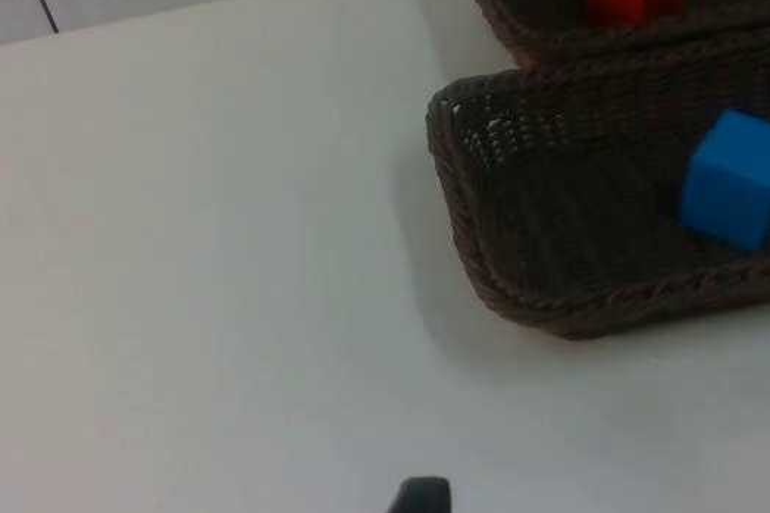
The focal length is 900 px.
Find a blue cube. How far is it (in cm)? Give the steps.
Position in the image: (745, 163)
Endpoints: (718, 236), (763, 120)
Span in the image = √((763 - 718)² + (236 - 120)²) = 124 px
True span ≈ 6.9 cm
Depth = focal length · true span / span in the image = 900 · 6.9 / 124 = 50.1 cm
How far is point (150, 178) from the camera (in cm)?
59.2
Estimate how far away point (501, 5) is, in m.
0.579
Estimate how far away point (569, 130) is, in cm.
56.6
